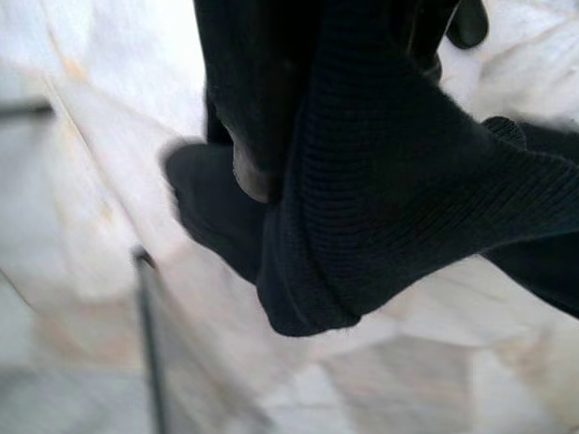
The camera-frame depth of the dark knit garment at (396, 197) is 62 millimeters.
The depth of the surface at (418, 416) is 795 millimeters.
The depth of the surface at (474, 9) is 562 millimeters.
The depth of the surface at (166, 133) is 600 millimeters.
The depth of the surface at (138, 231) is 623 millimeters.
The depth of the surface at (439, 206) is 63 millimeters.
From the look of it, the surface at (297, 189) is 65 millimeters from the camera.
